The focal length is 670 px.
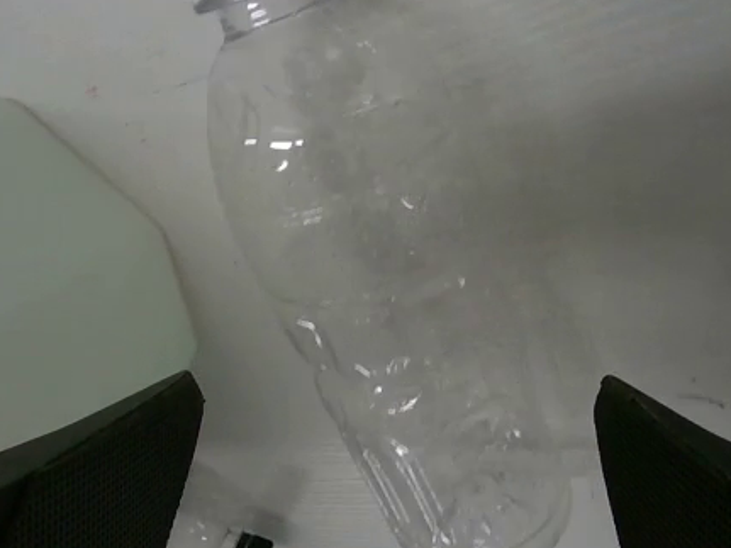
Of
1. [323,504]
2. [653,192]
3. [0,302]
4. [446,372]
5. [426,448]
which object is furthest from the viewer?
[323,504]

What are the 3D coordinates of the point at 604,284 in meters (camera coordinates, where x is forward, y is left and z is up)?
(0.197, -0.073, -0.003)

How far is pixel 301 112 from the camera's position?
0.20 meters

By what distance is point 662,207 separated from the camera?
176mm

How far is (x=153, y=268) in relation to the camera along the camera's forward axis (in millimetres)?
250

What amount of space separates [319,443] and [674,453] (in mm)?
225

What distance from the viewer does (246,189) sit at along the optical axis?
0.23 metres

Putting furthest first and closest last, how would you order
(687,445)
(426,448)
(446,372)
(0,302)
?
(426,448) → (446,372) → (0,302) → (687,445)

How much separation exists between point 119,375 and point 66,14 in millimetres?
114

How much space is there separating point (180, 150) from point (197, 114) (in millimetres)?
17

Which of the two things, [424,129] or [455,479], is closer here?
[424,129]

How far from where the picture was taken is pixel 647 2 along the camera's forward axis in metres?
0.15

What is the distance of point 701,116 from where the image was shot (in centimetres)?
15.8

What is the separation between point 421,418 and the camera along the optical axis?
26.3 centimetres

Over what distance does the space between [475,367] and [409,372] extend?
1.05 inches

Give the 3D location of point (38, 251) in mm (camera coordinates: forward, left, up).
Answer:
(210, 99, 6)

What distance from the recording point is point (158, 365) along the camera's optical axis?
254 mm

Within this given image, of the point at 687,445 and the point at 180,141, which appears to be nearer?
the point at 687,445

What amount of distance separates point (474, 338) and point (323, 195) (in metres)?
0.07

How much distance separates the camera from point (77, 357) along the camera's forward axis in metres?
0.21

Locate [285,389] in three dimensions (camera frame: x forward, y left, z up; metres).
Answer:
(0.288, 0.034, -0.050)

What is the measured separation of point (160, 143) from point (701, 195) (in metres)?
0.17

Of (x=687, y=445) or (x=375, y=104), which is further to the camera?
(x=375, y=104)
